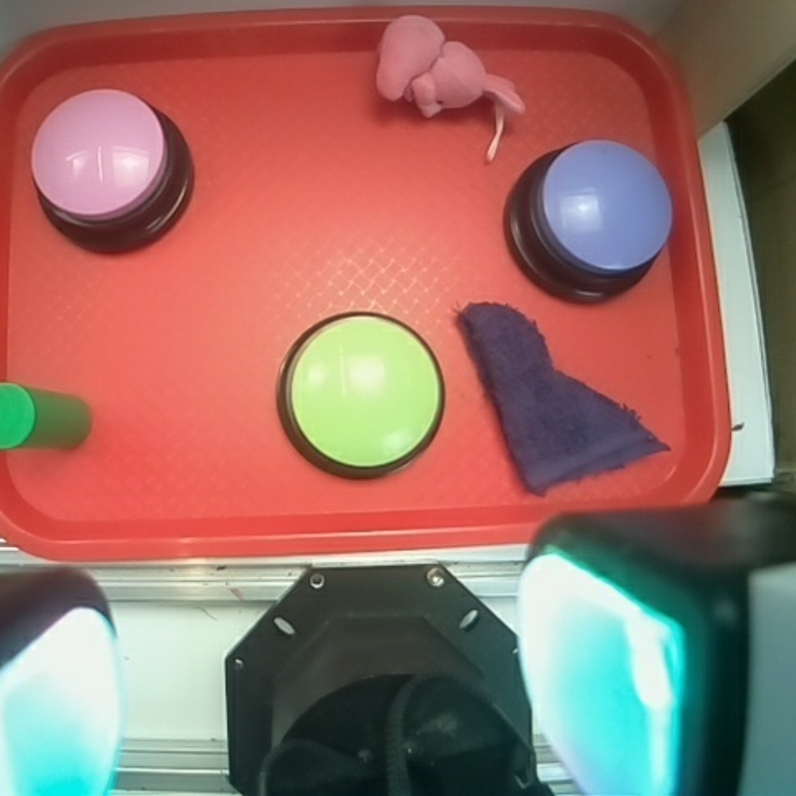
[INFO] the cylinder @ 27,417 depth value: 23 centimeters
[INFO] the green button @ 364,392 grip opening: 8 centimeters
